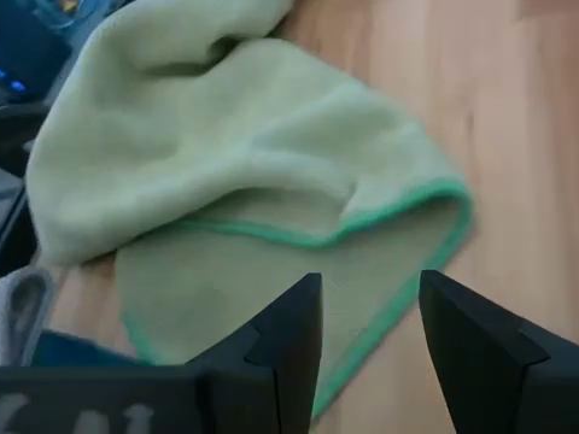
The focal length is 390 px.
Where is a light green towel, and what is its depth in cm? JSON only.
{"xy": [228, 164], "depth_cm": 17.0}
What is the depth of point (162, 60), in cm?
22.3
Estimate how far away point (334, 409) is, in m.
0.14
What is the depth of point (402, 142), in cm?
16.7
